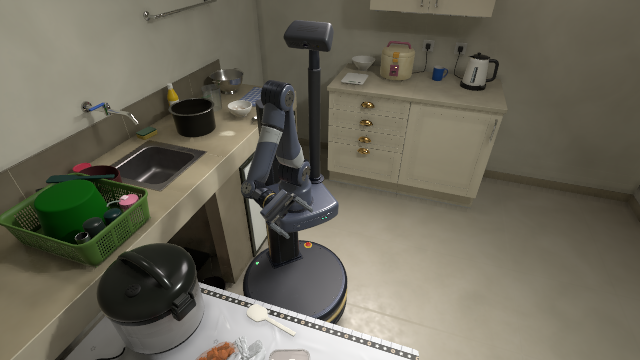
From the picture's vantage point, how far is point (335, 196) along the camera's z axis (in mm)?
2954

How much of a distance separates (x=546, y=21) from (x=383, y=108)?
1252 mm

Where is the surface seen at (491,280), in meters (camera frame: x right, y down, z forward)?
(1.107, 0.648, 2.250)

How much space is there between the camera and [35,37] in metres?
1.429

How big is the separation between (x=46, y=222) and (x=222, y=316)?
2.340 ft

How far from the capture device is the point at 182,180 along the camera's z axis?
5.403 feet

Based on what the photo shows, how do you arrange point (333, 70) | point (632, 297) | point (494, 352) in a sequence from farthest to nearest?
1. point (333, 70)
2. point (632, 297)
3. point (494, 352)

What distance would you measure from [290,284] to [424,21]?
7.065 ft

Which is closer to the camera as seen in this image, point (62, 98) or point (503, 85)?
point (62, 98)

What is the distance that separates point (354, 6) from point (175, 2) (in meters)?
1.348

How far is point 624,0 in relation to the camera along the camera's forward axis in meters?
2.222

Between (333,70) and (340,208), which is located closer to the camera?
(340,208)

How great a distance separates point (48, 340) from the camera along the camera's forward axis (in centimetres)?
105.3

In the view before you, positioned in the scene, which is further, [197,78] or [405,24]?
[405,24]

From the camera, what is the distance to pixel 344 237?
2560mm

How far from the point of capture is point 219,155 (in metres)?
1.831

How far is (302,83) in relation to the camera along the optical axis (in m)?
3.271

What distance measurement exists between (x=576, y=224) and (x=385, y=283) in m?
1.651

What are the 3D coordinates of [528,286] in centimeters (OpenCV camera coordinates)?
(132.3, 67.6, 221.3)

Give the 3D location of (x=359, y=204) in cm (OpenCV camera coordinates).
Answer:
(32.5, 20.2, 286.9)

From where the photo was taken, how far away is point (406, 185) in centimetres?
290.9

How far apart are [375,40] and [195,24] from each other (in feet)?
4.557

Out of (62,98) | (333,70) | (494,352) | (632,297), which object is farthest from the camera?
(333,70)
